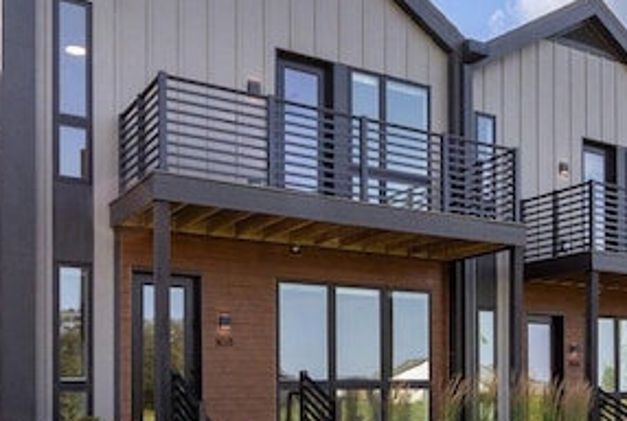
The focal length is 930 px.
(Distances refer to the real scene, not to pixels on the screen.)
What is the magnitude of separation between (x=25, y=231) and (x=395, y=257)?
5.33 meters

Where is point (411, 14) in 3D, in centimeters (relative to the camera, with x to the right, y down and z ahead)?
(151, -303, 1437)

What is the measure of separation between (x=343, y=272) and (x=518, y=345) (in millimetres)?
2667

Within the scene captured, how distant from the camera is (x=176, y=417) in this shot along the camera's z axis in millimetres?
10301

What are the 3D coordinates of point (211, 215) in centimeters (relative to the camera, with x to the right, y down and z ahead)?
(-121, 7, 1133)

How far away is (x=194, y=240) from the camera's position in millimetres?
12156

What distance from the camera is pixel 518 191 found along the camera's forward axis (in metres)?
13.9

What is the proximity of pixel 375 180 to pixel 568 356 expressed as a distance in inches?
207

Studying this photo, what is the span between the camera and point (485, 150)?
14.8m

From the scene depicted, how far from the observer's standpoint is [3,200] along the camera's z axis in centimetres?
1089

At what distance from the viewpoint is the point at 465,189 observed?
1327 centimetres

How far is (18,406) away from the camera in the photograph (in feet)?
34.9

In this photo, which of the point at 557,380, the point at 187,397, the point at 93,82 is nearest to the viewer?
the point at 187,397

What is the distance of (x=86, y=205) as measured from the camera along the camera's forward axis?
37.8ft

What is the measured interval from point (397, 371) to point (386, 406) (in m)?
0.56

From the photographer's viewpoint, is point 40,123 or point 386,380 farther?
point 386,380

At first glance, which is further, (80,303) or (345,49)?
(345,49)

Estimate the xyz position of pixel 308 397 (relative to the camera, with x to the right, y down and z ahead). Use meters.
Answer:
(-0.06, 2.30, 11.49)

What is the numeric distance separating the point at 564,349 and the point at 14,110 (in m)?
9.75

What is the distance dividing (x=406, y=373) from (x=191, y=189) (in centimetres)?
506

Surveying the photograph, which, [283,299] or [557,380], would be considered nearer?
[283,299]

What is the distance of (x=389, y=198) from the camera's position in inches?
517

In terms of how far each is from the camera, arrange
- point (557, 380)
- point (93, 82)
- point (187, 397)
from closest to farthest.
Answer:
point (187, 397) → point (93, 82) → point (557, 380)
